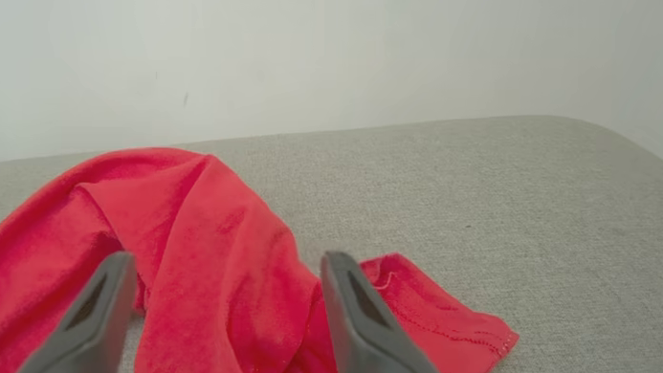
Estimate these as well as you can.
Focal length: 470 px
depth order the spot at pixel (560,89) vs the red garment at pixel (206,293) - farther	the spot at pixel (560,89)
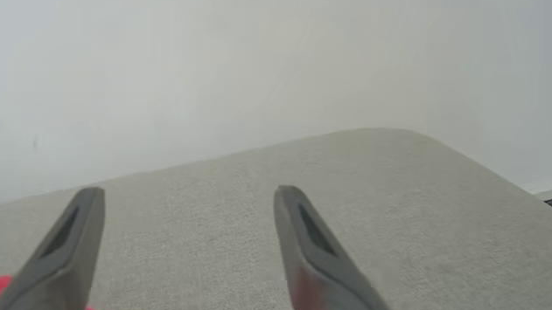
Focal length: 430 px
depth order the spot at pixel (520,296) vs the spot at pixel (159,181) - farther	the spot at pixel (159,181)
